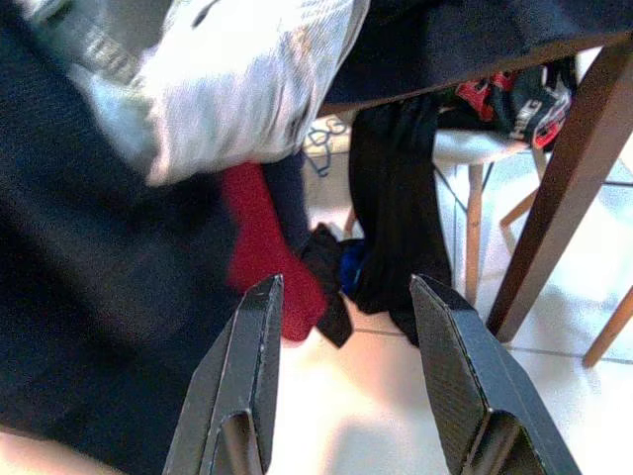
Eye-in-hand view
- i need the depth for the surface at (520,371)
- That's 7.6 cm.
- What distance is the surface at (515,334) from the camera at?
- The depth is 77.5 cm.
- Estimate the real-world distance between the surface at (591,189) and the surface at (536,327).
- The distance is about 42.0 cm.
- Find the real distance, not the image one, between the surface at (431,126) and the surface at (468,116).
- It comes to 6.1 cm.
- Would the surface at (431,126) be more than 100 cm from the camera in this shot? Write 1 for yes and 0 for no.
- 0
